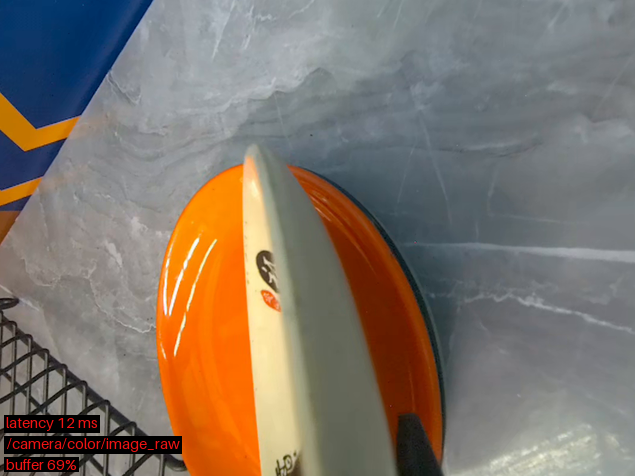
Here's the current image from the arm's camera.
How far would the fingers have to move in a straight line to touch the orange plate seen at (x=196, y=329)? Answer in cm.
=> ~12.6 centimetres
